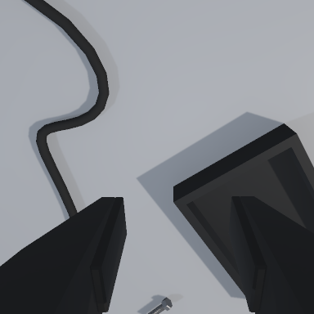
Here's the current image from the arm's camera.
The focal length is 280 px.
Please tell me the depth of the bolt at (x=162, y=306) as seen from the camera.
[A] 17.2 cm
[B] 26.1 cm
B
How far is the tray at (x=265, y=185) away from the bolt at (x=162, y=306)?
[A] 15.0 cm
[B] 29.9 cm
A
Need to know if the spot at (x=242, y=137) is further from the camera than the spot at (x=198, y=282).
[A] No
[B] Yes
A
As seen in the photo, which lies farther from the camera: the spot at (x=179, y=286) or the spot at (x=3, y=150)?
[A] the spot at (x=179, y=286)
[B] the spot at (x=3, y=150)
A
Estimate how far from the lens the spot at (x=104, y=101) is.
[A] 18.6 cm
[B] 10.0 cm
A
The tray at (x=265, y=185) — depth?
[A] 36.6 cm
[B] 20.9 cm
B
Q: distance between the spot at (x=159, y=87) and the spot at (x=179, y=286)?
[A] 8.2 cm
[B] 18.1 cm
B
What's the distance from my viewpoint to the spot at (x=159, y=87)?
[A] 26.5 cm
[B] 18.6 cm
B
